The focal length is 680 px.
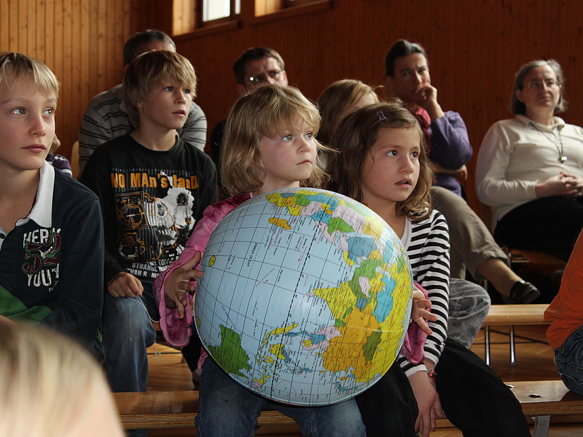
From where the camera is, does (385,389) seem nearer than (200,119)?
Yes

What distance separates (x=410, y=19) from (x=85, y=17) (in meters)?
5.28

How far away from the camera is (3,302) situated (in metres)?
1.99

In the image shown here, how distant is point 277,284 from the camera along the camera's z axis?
4.43 feet

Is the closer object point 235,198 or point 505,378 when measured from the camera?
point 235,198

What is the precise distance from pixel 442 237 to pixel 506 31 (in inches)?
189

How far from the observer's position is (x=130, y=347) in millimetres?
2217

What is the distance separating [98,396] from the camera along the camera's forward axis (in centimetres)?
56

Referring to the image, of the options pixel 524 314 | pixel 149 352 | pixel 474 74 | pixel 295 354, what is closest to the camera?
pixel 295 354

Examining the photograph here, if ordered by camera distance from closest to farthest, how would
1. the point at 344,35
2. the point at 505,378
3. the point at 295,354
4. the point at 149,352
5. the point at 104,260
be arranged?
the point at 295,354 → the point at 104,260 → the point at 505,378 → the point at 149,352 → the point at 344,35

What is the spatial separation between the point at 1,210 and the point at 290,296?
1.14 metres

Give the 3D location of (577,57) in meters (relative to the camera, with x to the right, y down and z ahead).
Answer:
(2.47, -1.39, 5.89)

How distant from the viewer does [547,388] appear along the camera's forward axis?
2211 mm

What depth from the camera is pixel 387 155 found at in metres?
2.19

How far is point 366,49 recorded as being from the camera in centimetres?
761

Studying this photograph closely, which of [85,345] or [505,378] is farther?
[505,378]

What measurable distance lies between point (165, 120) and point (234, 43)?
6690 mm

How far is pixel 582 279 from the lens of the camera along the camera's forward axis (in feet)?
6.91

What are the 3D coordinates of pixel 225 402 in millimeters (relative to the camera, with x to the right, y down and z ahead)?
(-166, 464, 1713)

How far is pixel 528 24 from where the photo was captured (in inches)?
244

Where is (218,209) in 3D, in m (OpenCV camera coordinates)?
(-0.22, -0.03, 2.01)

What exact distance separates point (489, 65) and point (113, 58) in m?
6.00

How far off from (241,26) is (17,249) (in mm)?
7581
